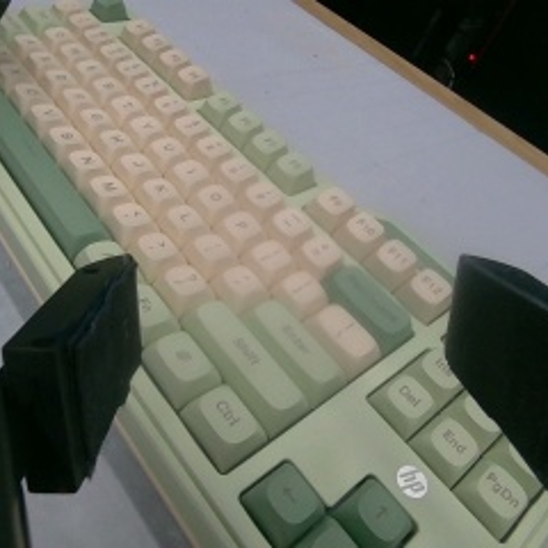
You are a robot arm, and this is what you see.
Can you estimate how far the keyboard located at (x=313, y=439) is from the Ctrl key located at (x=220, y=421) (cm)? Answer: 3.2
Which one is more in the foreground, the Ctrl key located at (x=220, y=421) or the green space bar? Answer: Ctrl key
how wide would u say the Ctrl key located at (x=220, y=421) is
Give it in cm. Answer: 1.7
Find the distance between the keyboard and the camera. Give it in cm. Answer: 15.6
